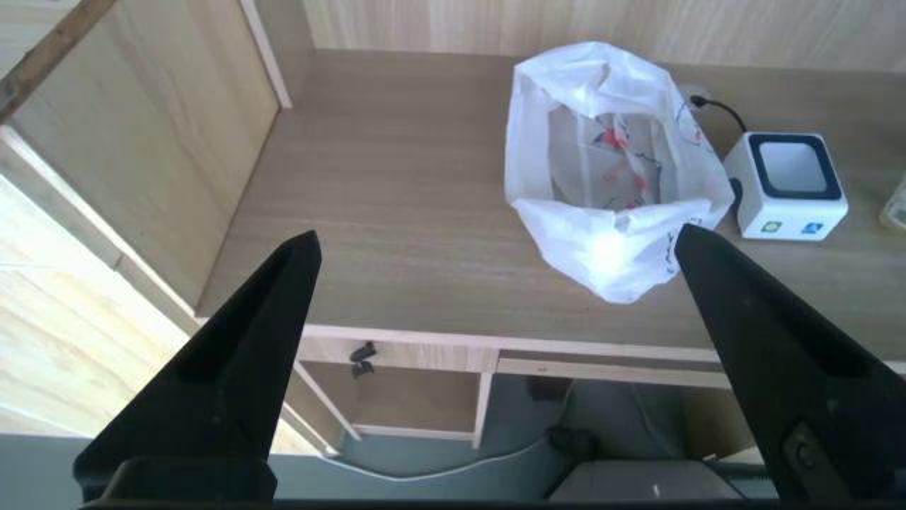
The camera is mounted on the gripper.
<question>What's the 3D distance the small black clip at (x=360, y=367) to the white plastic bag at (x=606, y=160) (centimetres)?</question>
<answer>39.6 centimeters</answer>
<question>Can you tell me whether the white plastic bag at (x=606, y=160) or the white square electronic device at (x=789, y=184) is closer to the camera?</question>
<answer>the white square electronic device</answer>
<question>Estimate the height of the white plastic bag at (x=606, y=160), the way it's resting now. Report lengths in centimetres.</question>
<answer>11.6 centimeters</answer>
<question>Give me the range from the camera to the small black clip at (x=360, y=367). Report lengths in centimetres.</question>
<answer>54.1 centimeters</answer>
